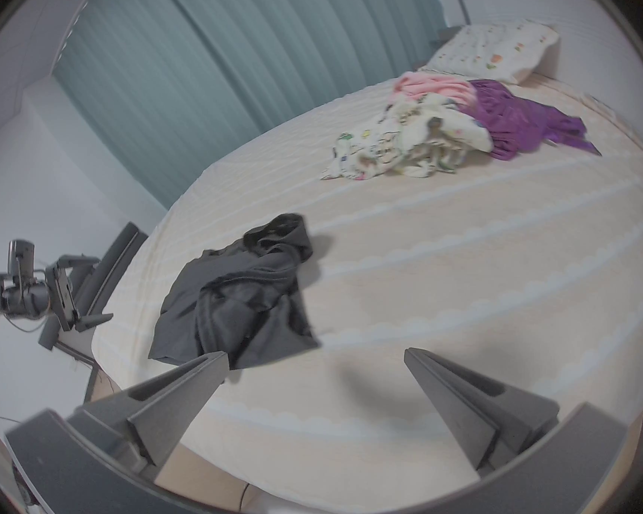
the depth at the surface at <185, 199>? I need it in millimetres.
925 millimetres.
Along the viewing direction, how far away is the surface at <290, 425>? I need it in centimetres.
13.3 centimetres.
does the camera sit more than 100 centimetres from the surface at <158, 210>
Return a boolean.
True
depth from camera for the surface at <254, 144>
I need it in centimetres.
98.4 centimetres.
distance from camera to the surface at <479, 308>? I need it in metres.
0.134 metres.
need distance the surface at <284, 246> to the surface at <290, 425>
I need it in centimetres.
17.9 centimetres.
